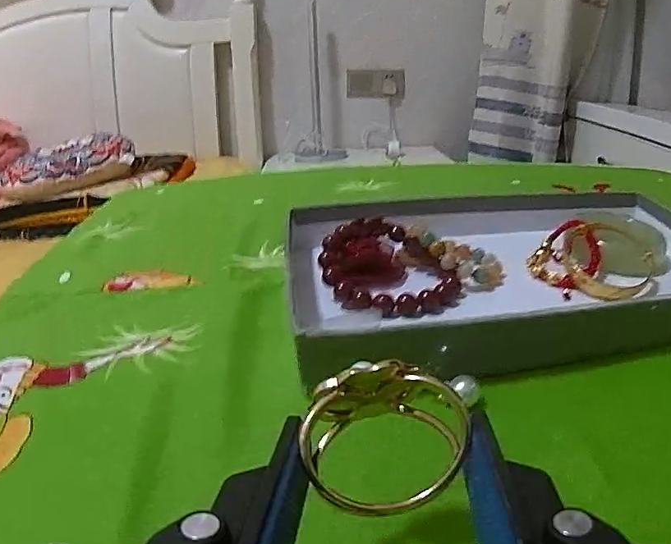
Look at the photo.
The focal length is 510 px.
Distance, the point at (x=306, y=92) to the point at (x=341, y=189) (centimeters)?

Roughly 104.2 cm.

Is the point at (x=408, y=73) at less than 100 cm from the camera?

No.

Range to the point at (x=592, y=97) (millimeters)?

Roughly 981 mm.

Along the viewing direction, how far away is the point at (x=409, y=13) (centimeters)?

Roughly 135.1 cm.

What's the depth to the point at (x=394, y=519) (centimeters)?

Roughly 15.0 cm.

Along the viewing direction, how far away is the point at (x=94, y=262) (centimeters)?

Roughly 36.8 cm.

